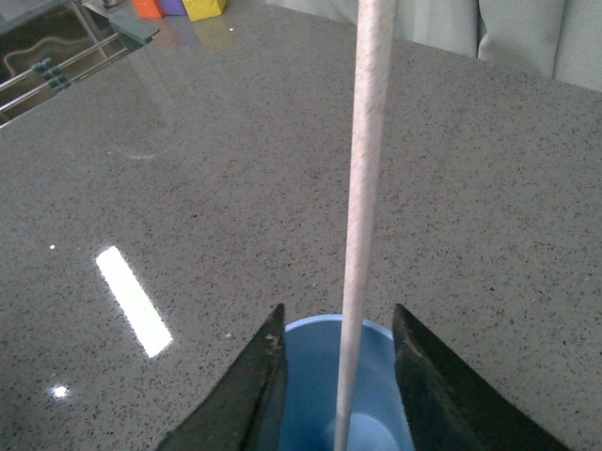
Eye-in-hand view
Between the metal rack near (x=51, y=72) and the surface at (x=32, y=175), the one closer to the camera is the surface at (x=32, y=175).
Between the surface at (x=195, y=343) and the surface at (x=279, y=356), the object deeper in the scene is the surface at (x=195, y=343).
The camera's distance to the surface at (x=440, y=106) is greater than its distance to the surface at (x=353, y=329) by 0.277 m.
